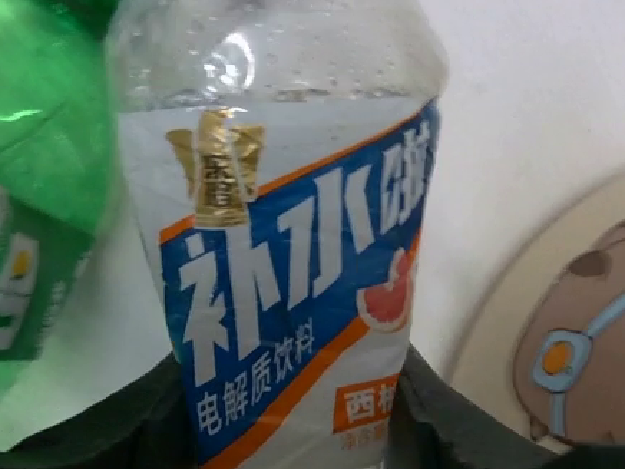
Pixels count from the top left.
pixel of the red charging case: Red charging case not found.
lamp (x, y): No lamp visible.
